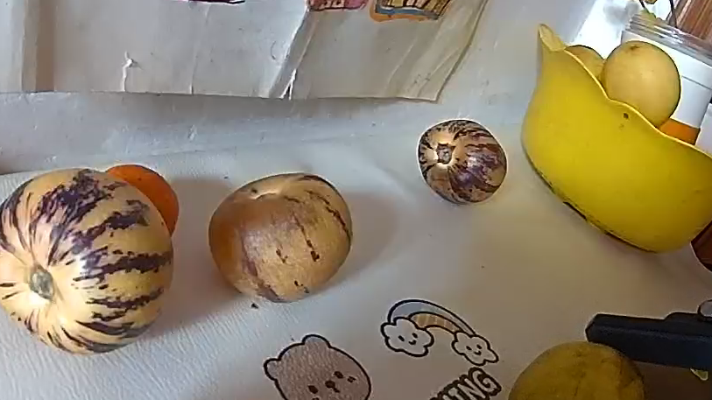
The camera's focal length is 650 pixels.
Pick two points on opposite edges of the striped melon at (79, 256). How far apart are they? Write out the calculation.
Actual size ≈ 4.7 cm
Edge pixels: (43, 340), (113, 178)
Apparent size = √((113 - 43)² + (340 - 178)²) = 176 px
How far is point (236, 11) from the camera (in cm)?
24.6
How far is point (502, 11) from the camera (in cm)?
41.3
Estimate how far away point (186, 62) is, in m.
0.24
